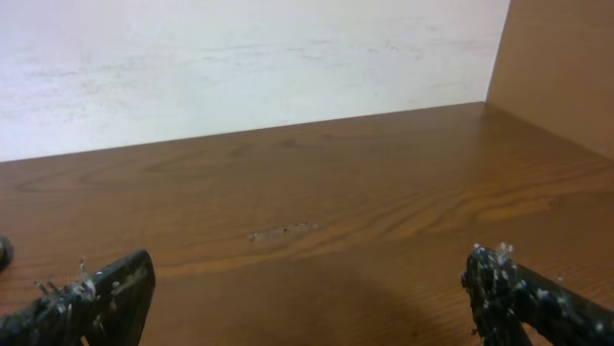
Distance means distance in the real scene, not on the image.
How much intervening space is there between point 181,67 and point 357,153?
32.9 centimetres

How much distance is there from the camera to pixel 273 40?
53.5cm

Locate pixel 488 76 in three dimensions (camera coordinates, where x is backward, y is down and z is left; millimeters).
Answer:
(-655, -202, -392)

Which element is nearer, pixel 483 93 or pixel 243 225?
pixel 243 225

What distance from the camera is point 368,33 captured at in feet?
1.842

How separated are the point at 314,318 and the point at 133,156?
43.6cm

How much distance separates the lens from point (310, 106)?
60.7 cm

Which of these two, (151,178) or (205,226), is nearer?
(205,226)

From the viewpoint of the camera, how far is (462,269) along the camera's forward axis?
299 millimetres

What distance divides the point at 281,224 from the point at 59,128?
1.477 ft

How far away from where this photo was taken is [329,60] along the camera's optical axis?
0.570 metres

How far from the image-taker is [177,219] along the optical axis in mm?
387

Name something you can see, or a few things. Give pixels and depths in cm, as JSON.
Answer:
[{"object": "brown side board", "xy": [567, 68], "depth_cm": 51.2}, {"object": "pale scuff", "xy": [283, 232], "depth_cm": 35.8}, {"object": "light wall", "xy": [240, 58], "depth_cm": 53.8}]

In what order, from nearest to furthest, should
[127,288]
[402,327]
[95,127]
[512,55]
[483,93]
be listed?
[127,288] → [402,327] → [95,127] → [512,55] → [483,93]

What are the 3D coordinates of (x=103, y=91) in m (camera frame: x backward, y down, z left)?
(-0.519, -0.134, 0.338)

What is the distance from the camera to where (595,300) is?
0.265 meters

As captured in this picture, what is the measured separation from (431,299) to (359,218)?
0.122 meters

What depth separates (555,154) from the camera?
0.479 meters
